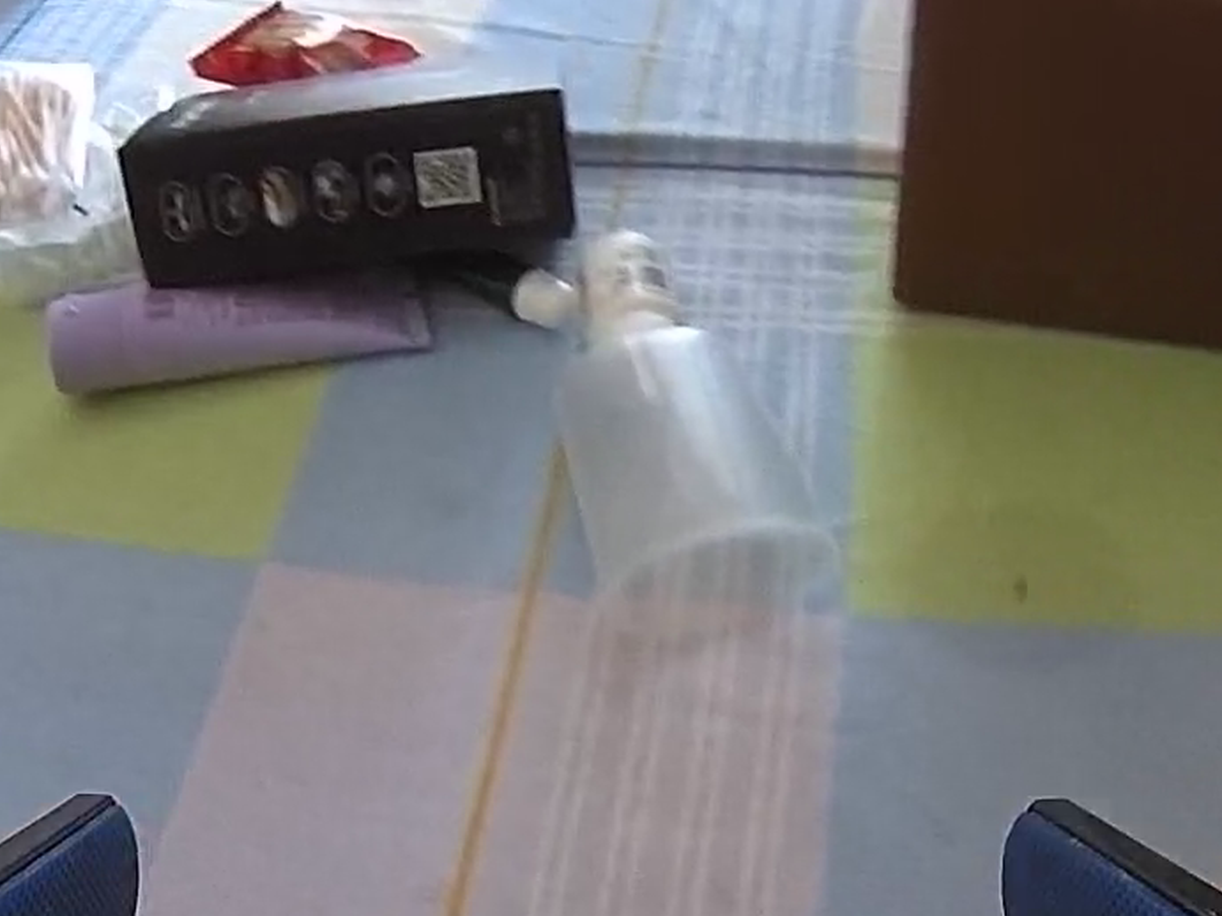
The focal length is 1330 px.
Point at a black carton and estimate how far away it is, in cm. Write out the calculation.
Pixel: (382, 165)
Opposite edges: (127, 195), (569, 147)
Size in the image = sqrt((569 - 127)**2 + (195 - 147)**2) = 445 px
Physical size ~ 12.8 cm
Depth = focal length * physical size / size in the image = 1330 * 12.8 / 445 = 38.3 cm
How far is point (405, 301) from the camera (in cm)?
39.2
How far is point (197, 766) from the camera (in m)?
0.301
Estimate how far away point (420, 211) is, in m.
0.367
